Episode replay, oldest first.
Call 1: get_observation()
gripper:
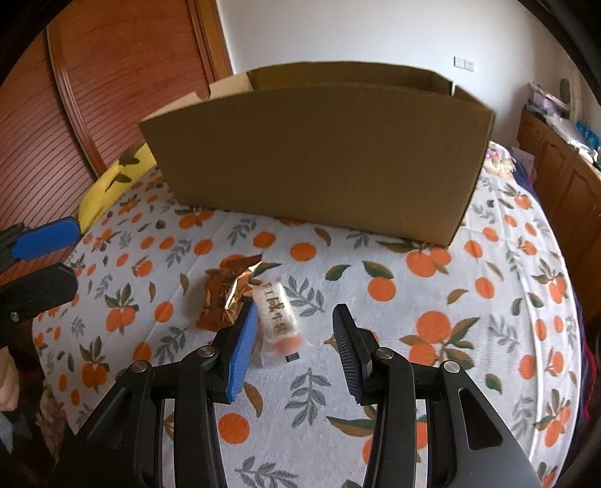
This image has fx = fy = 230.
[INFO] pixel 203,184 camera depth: 0.215 m.
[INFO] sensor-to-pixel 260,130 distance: 0.146 m.
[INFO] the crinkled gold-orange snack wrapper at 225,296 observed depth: 0.148 m.
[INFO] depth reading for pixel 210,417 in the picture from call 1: 0.051 m.
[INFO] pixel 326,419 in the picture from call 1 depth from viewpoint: 0.105 m.
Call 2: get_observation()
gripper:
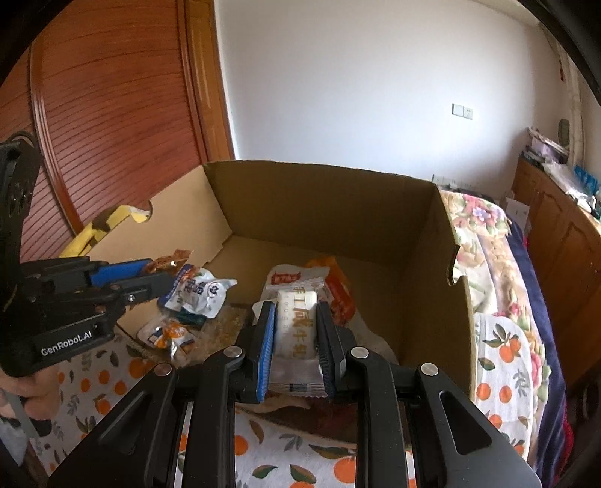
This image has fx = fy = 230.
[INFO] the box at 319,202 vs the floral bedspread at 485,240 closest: The box.
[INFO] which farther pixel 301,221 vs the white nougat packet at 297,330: Pixel 301,221.
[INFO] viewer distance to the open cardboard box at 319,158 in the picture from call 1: 0.150 m.
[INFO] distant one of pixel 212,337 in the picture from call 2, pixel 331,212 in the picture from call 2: Pixel 331,212 in the picture from call 2.
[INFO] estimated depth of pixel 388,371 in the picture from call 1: 0.066 m.
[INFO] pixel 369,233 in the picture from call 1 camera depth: 0.192 m.
